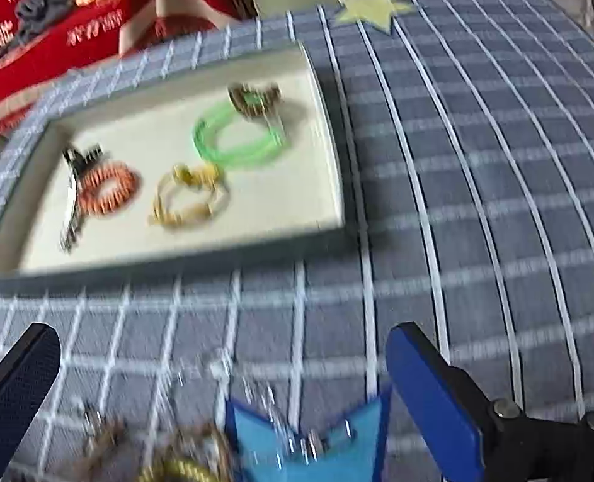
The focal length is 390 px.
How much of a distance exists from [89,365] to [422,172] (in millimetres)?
258

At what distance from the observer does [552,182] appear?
0.227 meters

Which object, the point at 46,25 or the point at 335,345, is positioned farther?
the point at 46,25

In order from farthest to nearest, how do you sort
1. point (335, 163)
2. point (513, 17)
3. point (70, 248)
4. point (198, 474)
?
point (513, 17) → point (70, 248) → point (335, 163) → point (198, 474)

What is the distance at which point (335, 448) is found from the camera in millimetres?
172

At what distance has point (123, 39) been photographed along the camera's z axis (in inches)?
32.34

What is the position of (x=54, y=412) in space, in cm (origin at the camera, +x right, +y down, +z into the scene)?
(-15.2, 11.8, 20.0)

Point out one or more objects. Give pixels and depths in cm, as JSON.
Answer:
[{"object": "checked cloth", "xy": [515, 190], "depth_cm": 23.1}, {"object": "shallow tray", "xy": [169, 269], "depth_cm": 22.9}]

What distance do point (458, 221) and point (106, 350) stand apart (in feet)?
0.779

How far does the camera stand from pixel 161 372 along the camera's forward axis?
0.686ft

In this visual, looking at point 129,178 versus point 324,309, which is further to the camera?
point 129,178

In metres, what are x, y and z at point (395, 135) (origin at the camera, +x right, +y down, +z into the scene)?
(0.076, -0.077, 0.278)

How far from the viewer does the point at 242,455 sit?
17.6 centimetres

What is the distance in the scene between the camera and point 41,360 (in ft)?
0.274

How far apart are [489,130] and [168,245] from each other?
0.254 m

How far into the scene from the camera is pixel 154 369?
0.211 meters

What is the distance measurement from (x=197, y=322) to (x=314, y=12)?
0.385 metres

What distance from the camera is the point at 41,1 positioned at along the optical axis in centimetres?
99.5
